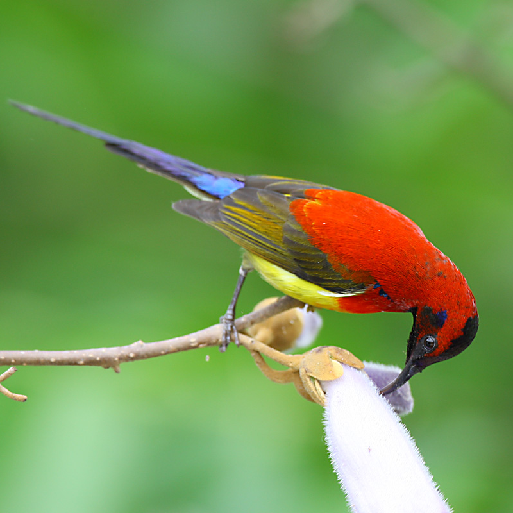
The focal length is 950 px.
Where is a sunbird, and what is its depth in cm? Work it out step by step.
Location: (322, 247)
Opposite edges: (15, 101), (476, 328)
Apparent size = sqrt((476 - 15)**2 + (328 - 101)**2) = 514 px
Actual size ~ 11.7 cm
Distance = focal length * actual size / apparent size = 950 * 11.7 / 514 = 21.6 cm
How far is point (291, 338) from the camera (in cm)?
21.0
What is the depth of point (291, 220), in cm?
22.6
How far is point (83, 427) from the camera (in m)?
0.27
